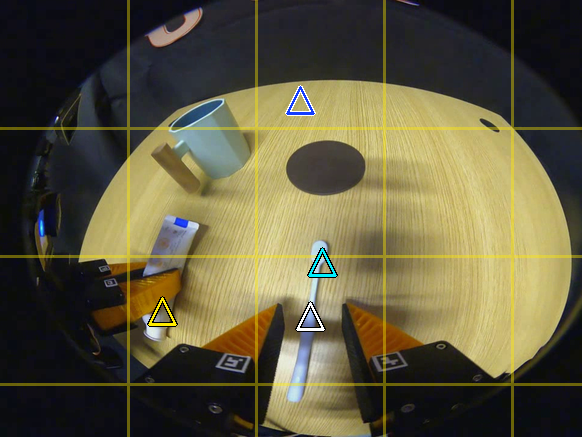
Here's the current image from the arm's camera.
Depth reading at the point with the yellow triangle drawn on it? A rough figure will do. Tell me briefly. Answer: That's 144 mm.
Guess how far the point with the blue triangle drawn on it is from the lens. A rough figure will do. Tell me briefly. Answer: That's 302 mm.
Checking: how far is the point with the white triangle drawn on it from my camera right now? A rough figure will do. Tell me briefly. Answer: It's about 130 mm away.
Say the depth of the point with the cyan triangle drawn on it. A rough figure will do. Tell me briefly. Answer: The camera is 147 mm from the point with the cyan triangle drawn on it.
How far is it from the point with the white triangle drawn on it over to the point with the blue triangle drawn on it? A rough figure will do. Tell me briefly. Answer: Estimated: 378 mm.
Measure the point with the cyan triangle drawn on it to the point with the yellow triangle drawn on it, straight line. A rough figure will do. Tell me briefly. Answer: Around 174 mm, point to point.
